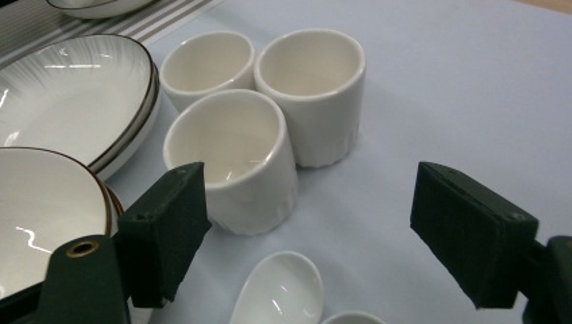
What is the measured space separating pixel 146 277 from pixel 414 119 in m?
0.204

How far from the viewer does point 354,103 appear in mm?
165

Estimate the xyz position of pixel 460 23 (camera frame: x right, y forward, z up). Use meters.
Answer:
(0.161, 0.267, 0.127)

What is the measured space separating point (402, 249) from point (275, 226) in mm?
75

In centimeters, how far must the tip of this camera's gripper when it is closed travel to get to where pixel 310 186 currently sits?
8.7

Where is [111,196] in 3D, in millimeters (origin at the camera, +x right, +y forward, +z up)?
(-79, 132, -16)

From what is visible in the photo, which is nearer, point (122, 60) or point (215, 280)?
point (215, 280)

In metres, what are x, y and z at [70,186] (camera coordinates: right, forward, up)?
(-0.102, 0.139, -0.012)

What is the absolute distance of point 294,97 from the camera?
0.490 feet

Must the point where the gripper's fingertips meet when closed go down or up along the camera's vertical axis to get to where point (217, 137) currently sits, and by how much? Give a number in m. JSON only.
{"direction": "up", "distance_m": 0.022}

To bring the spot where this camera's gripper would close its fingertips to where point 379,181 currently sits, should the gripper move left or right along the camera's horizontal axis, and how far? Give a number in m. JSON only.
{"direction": "right", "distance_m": 0.053}

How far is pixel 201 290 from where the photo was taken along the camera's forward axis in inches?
6.72

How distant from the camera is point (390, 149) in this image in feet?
0.672

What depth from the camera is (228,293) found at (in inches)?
6.59

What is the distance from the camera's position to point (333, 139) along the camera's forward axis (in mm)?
178

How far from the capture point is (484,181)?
0.181m

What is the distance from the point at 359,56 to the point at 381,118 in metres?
0.072

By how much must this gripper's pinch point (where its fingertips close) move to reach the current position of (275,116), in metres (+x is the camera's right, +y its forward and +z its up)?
(-0.013, 0.035, 0.029)

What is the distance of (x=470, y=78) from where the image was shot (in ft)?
0.749

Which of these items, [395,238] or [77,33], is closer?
[395,238]

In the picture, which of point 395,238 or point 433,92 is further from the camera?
point 433,92

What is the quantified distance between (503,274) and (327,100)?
0.105 m

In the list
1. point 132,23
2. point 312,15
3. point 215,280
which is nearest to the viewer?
point 215,280

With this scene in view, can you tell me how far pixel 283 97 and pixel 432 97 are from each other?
0.444ft

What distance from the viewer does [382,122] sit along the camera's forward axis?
0.218m

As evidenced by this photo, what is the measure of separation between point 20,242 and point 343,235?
174mm

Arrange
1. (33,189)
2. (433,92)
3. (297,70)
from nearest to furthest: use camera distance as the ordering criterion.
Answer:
(33,189) → (297,70) → (433,92)
